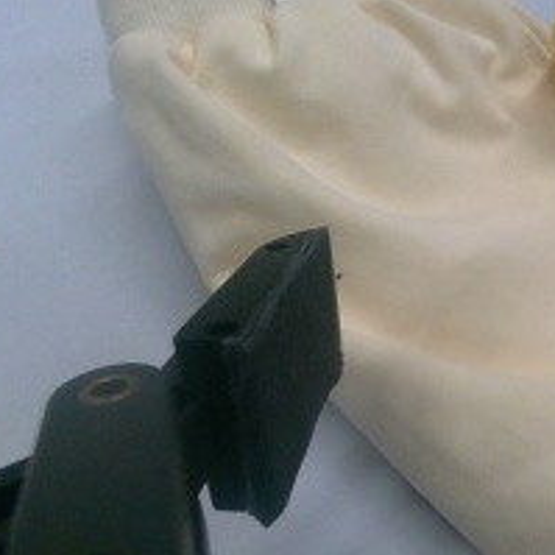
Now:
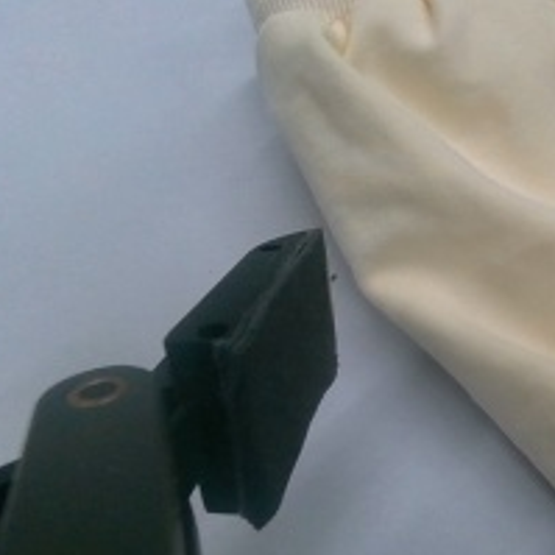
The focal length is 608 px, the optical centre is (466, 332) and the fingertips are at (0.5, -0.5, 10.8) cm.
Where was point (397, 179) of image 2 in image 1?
[237, 186]
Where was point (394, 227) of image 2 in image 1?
[238, 228]
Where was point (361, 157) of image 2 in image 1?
[203, 165]
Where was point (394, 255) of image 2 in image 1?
[236, 256]
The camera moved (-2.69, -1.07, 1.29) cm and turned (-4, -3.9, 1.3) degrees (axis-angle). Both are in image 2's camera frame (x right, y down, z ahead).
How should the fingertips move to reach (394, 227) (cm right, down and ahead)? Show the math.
In image 1: (238, 228)
Lens distortion: small
Corrected for the turn = (238, 228) rotated by (4, 3.9, -1.3) degrees = (279, 191)
Shift in x = 279 - 394 = -115 px
Pixels from centre = 279 - 466 = -187 px
Depth = (focal length * move right - pixels from centre * move ahead) / shift = (608 * (-2.69) - (-187) * 1.29) / (-115) = (-1635.52 - (-241.23)) / (-115) = -1394.29 / (-115) = 12.1 cm
Right of the camera = (x - centre x) * depth / focal length = (394 - 466) * 12.1 / 608 = -1.4 cm
Down from the camera = (y - centre y) * depth / focal length = (227 - 332) * 12.1 / 608 = -2.1 cm
Offset = (right, down, depth) - fingertips = (-1.4, -2.1, 12.1) - (0.5, -0.5, 10.8) = (-1.9, -1.6, 1.3) cm
Is that point where the fingertips would close? no
